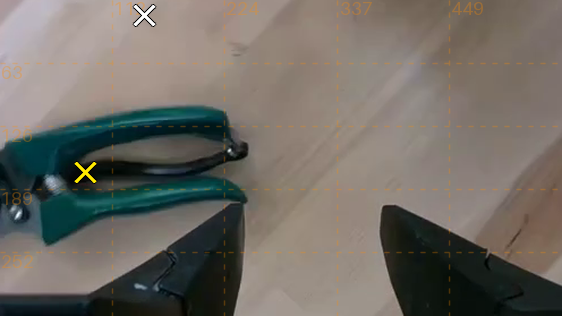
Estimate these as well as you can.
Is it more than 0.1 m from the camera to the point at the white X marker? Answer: yes
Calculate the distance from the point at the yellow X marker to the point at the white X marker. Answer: 0.078 m
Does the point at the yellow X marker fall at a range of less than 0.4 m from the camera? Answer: yes
